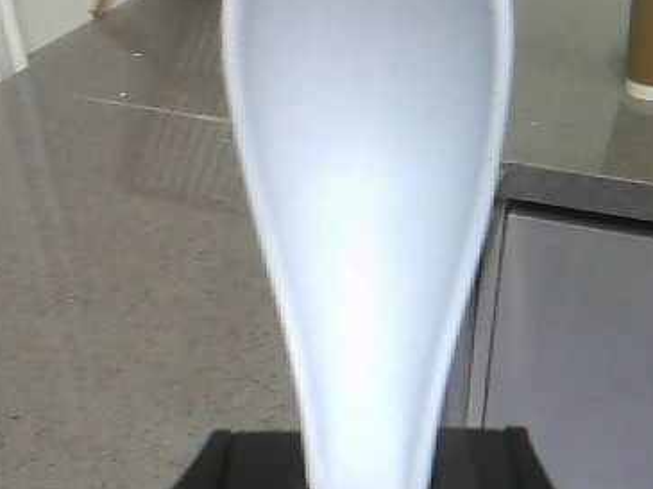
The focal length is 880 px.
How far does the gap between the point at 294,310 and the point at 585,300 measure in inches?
32.98

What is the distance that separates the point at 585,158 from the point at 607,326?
0.607 feet

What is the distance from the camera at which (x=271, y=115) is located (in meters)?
0.125

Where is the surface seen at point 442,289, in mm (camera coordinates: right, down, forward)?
(15, 6, 117)

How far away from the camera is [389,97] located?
12.2 cm

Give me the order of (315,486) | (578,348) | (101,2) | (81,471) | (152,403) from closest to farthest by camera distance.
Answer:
1. (315,486)
2. (81,471)
3. (152,403)
4. (578,348)
5. (101,2)

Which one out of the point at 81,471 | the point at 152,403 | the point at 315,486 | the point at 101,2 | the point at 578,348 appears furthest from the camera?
the point at 101,2

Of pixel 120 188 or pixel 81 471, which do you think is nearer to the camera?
pixel 81 471

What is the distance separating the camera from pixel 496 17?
116mm

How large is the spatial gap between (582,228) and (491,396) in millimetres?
255

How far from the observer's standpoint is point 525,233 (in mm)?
899

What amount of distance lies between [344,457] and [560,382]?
91.3 cm

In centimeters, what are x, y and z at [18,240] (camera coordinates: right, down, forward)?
(-26.5, -0.2, 77.7)

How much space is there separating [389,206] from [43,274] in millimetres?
659

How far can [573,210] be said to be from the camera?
2.848 feet

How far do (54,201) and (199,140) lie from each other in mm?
178

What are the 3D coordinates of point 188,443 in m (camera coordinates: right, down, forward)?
(-0.089, 0.129, 0.573)

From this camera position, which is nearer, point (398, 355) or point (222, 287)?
point (398, 355)

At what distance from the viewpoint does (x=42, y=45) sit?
1.158 m

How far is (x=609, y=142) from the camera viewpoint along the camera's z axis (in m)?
0.886

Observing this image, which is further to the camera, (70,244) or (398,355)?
(70,244)

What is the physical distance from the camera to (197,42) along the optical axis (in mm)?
1177

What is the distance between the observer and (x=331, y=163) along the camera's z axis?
124 mm
